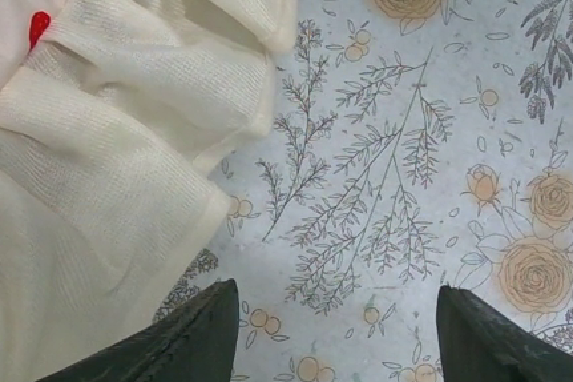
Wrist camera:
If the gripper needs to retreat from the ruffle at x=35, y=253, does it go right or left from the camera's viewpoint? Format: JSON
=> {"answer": "right"}
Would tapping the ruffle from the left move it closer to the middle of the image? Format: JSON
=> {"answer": "yes"}
